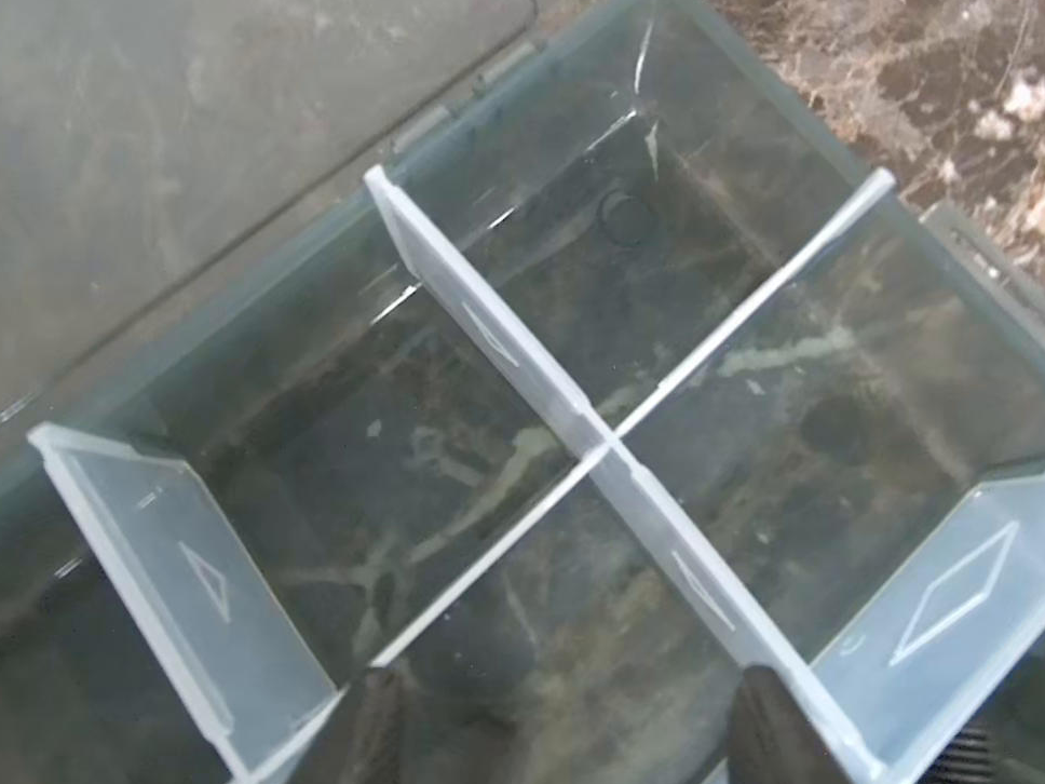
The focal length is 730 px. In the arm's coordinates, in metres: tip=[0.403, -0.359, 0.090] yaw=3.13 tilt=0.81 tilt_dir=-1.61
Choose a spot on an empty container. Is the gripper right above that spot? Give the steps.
Empty container: at (579, 727)
Spot straight below the gripper: (554, 649)
Error right in the image ≈ 0.005 m
Error up in the image ≈ -0.014 m
Image right, in the arm's axes = (cos(yaw), sin(yaw)) = (cos(3.13), sin(3.13)) = (-1.000, 0.012)
Image up, in the arm's axes = (-sin(yaw), cos(yaw)) = (-0.012, -1.000)
Move = error right × image right + error up × image up = 0.005 × (-1.000, 0.012) + (-0.014) × (-0.012, -1.000) = (-0.005, 0.014) m
Goal = tip + move = (0.403, -0.359) + (-0.005, 0.014) = (0.398, -0.345) m
Length of the move = √((-0.005)² + 0.014²) = 0.015 m
Lined up (within 0.02 m)? 0.015 < 0.02, so yes
